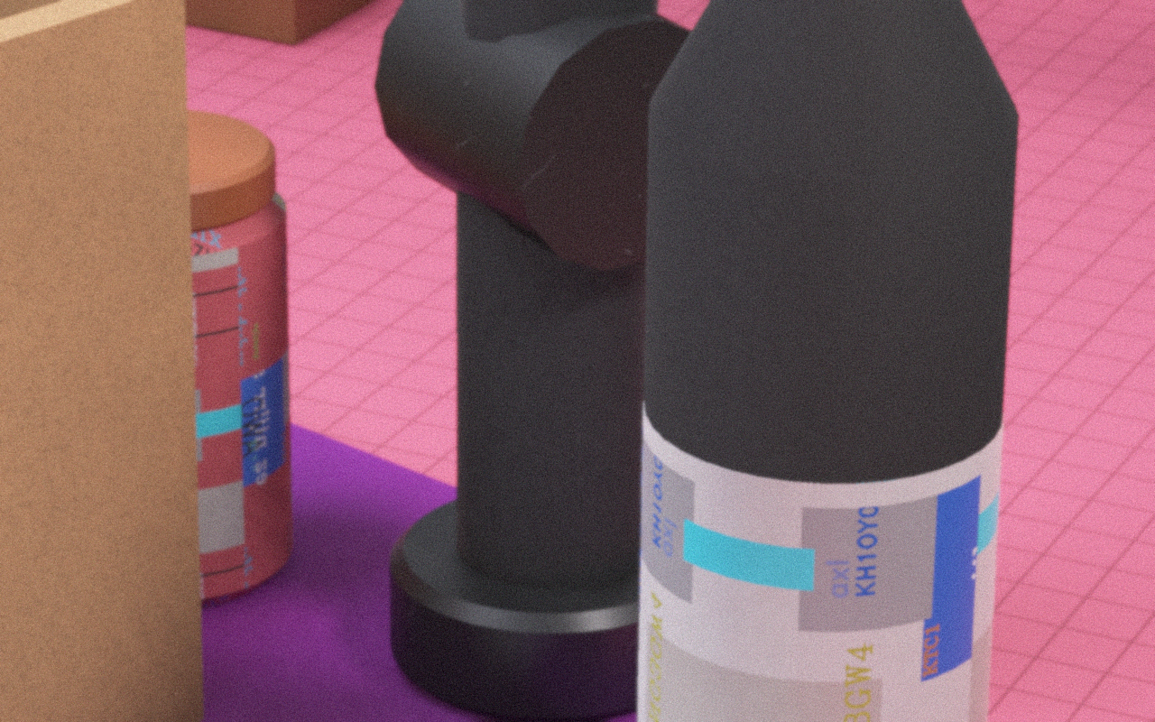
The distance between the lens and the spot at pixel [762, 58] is 1.013 m.
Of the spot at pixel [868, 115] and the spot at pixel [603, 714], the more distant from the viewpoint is the spot at pixel [603, 714].
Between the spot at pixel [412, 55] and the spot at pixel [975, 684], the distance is 0.255 m.
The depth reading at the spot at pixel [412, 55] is 1.216 m.
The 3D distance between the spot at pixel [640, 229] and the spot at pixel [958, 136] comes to 0.202 m.
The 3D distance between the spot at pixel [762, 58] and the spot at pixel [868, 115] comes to 0.028 m.
